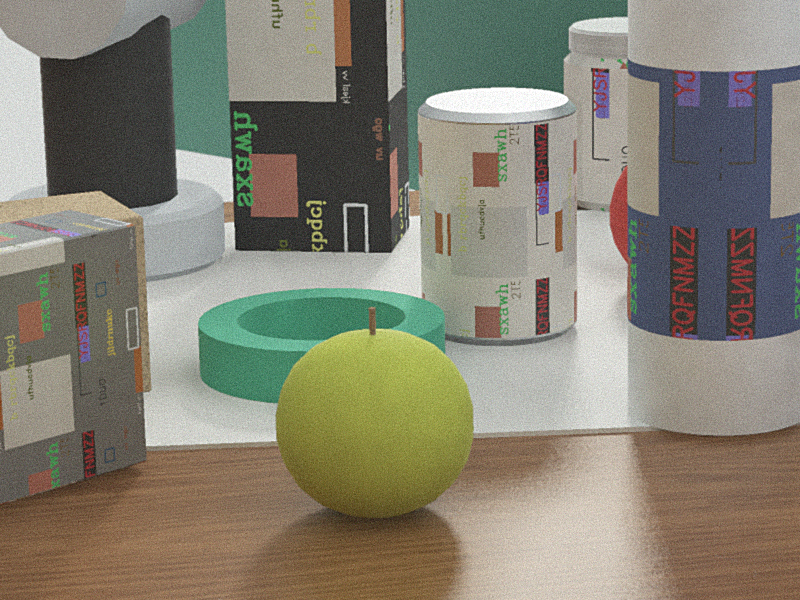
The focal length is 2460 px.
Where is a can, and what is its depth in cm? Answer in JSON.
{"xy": [499, 214], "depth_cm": 112.4}
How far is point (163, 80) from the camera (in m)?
1.289
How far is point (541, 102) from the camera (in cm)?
114.0
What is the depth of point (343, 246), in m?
1.333
